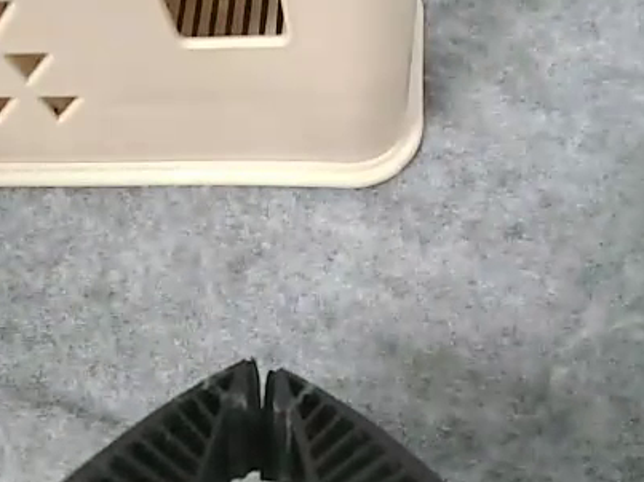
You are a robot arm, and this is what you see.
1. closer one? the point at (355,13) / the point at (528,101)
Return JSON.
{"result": "point at (355,13)"}
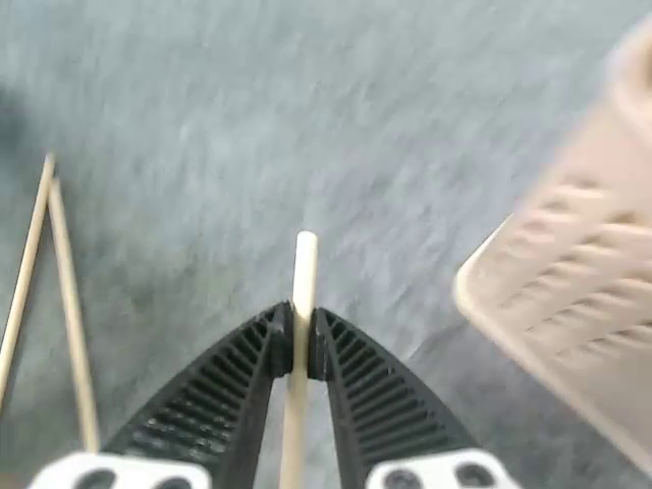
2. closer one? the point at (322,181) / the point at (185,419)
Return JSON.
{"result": "point at (185,419)"}
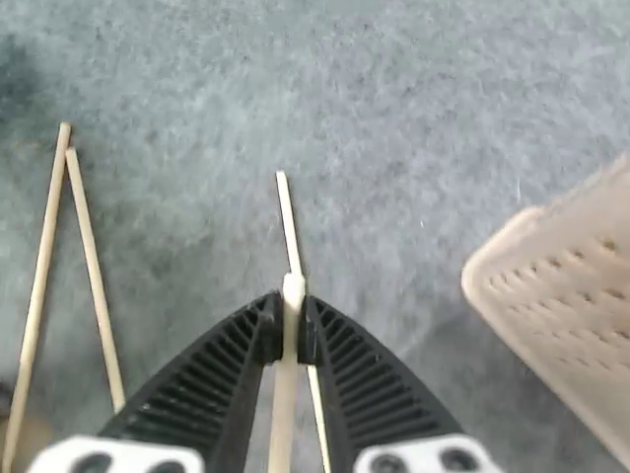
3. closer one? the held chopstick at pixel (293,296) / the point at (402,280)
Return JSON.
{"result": "held chopstick at pixel (293,296)"}
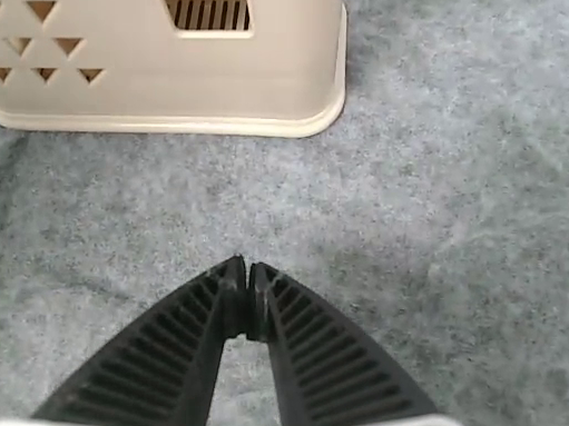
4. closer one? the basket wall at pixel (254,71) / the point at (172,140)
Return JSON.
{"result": "basket wall at pixel (254,71)"}
